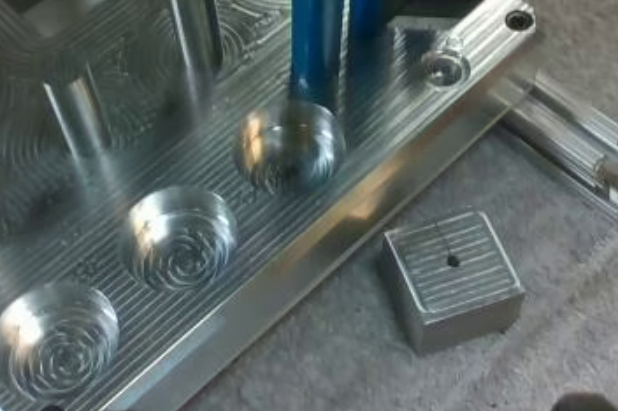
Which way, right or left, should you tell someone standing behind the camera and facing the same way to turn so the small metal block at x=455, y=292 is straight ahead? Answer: Right
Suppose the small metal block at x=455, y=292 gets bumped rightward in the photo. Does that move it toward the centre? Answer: No
